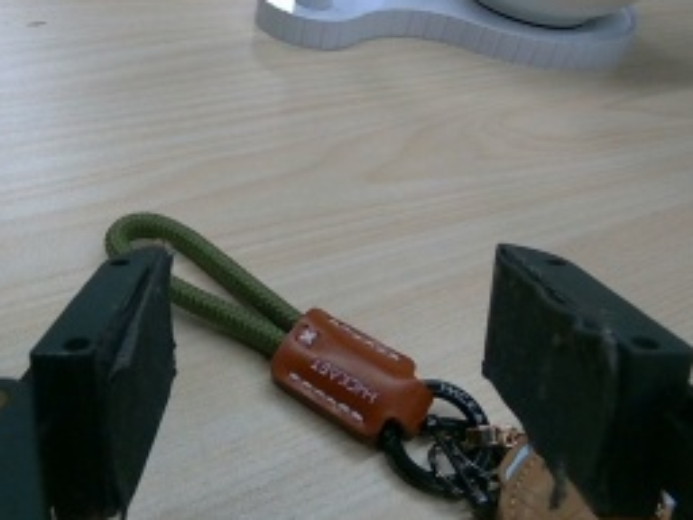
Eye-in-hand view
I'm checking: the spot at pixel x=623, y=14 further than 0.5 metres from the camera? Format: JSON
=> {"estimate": false}
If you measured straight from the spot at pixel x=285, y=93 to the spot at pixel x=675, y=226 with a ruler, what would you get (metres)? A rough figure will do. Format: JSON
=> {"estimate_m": 0.17}
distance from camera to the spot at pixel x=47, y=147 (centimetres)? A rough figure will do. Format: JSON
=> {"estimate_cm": 20}
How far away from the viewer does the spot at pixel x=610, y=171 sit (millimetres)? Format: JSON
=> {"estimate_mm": 269}
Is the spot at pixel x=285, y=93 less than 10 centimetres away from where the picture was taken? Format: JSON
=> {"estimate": false}
